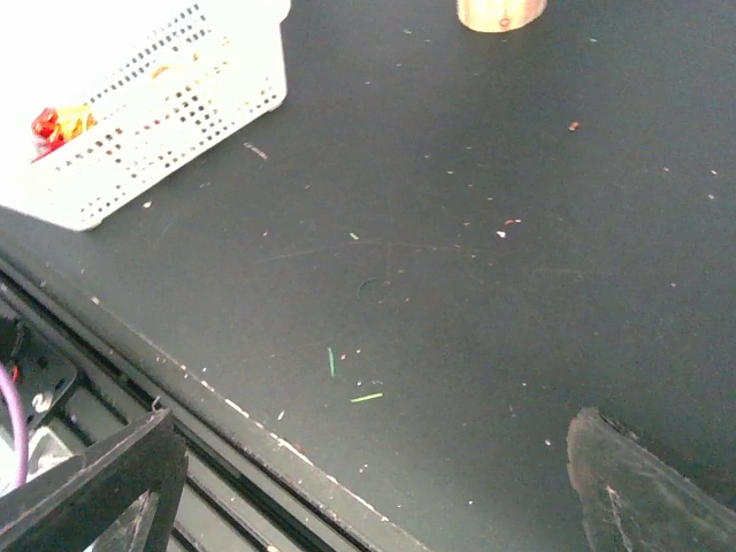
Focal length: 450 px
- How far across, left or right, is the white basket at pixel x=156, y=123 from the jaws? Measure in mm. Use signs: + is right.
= -209
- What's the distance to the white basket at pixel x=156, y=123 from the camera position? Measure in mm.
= 430
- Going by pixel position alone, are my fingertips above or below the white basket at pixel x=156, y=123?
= below
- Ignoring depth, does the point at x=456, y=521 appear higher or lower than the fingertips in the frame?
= lower
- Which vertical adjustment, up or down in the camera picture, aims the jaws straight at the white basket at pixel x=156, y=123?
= up
